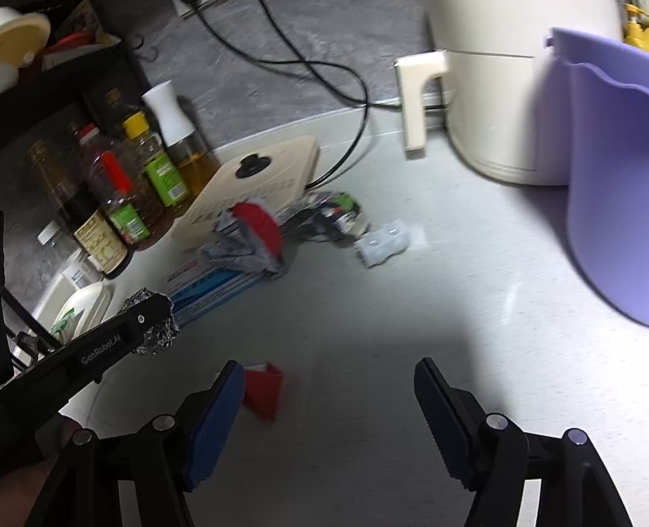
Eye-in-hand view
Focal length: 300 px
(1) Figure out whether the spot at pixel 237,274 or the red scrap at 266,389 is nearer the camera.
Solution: The red scrap at 266,389
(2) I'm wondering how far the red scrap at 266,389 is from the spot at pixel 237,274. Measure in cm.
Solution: Approximately 11.7 cm
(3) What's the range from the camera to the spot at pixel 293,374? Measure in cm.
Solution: Approximately 19.2 cm
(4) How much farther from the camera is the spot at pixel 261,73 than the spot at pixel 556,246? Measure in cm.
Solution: Approximately 20.7 cm
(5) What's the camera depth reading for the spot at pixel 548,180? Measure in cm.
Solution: Approximately 22.9 cm
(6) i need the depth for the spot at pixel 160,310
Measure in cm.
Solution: Approximately 19.2 cm
